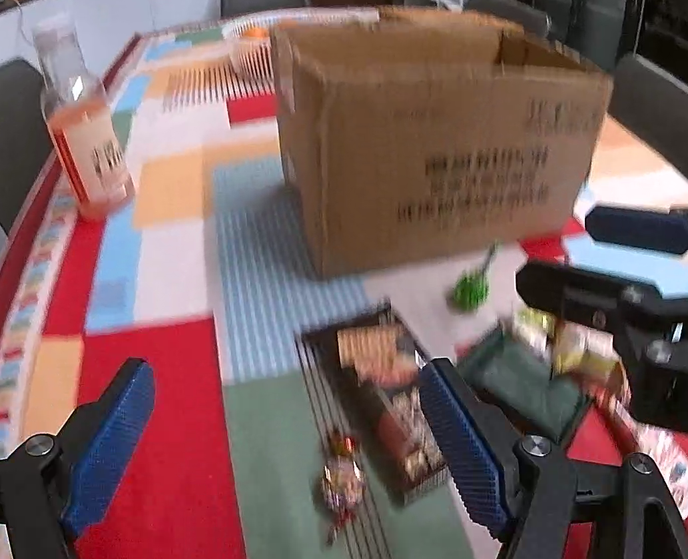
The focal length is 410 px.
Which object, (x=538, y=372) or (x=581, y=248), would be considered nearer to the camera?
(x=538, y=372)

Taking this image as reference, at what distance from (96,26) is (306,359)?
207.4cm

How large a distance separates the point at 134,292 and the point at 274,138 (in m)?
0.254

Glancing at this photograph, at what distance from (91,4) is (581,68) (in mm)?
2079

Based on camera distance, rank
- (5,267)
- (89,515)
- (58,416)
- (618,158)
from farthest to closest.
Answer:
(618,158) > (5,267) > (58,416) > (89,515)

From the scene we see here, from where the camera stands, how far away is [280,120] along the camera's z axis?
12.20 inches

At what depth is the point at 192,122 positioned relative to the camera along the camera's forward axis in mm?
482

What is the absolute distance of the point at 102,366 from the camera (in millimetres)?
237

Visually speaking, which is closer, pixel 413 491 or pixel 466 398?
pixel 466 398

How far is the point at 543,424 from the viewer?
0.213 meters

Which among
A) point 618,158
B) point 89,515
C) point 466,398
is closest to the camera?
point 89,515

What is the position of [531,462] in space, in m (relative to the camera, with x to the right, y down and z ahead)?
(0.041, 0.039, 0.075)

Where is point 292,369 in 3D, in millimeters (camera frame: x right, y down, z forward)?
(-31, 56, 249)

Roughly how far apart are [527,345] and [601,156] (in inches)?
14.73

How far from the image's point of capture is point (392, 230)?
27.4cm

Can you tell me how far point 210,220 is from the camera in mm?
345

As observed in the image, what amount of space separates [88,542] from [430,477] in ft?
0.617

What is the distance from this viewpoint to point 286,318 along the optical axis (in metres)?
0.275

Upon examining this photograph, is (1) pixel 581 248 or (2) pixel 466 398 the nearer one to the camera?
(2) pixel 466 398

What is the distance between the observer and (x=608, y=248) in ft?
1.104

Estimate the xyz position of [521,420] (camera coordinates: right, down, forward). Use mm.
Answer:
(108, 84, 220)

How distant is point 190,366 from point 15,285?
19.7cm

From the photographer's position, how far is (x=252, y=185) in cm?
38.2
